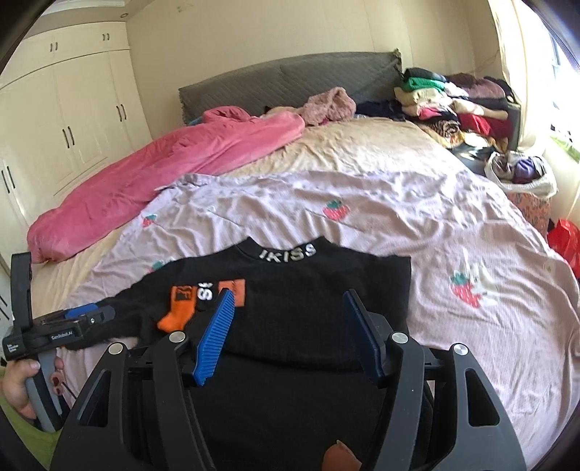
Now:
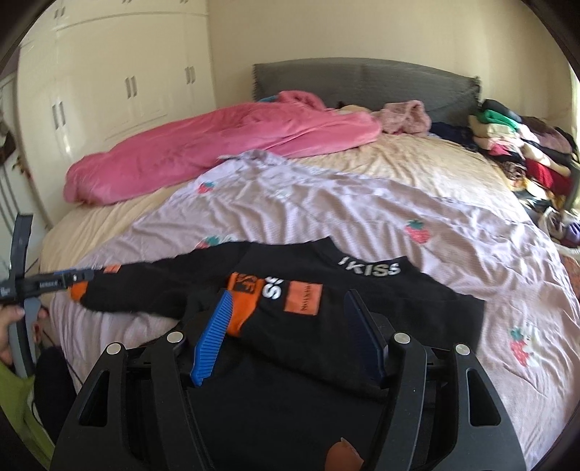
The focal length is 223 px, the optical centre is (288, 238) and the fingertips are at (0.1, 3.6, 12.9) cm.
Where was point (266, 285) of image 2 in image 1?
[199, 290]
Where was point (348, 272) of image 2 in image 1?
[269, 263]
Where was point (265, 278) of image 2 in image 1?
[197, 284]
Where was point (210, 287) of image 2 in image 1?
[158, 303]
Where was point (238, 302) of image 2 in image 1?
[181, 309]
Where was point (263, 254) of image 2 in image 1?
[196, 265]
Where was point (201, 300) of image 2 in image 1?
[152, 315]
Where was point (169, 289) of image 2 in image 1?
[127, 313]
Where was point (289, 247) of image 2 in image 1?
[217, 255]
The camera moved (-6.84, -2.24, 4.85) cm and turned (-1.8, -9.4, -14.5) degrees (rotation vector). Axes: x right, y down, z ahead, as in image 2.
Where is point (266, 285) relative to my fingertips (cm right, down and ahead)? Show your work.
Same point in image 1: (199, 290)
Lens distortion: too large to triangulate
Depth by eye ≈ 28.8 cm
Right of the camera = (x − centre x) × depth ÷ focal length = (266 − 288) × 28.8 ÷ 223 = -2.8 cm
Down from the camera = (y − centre y) × depth ÷ focal length = (285 − 238) × 28.8 ÷ 223 = 6.1 cm
From the fingertips = (right, down, depth) − fingertips = (-2.8, 6.1, 28.8) − (0.1, 3.6, 12.9) = (-2.9, 2.5, 15.9) cm
Between the fingers? no
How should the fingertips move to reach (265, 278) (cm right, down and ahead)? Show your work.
Same point in image 1: (197, 284)
Lens distortion: too large to triangulate
Depth by eye ≈ 30.7 cm
Right of the camera = (x − centre x) × depth ÷ focal length = (265 − 288) × 30.7 ÷ 223 = -3.2 cm
Down from the camera = (y − centre y) × depth ÷ focal length = (278 − 238) × 30.7 ÷ 223 = 5.5 cm
From the fingertips = (right, down, depth) − fingertips = (-3.2, 5.5, 30.7) − (0.1, 3.6, 12.9) = (-3.3, 1.9, 17.8) cm
Between the fingers? no
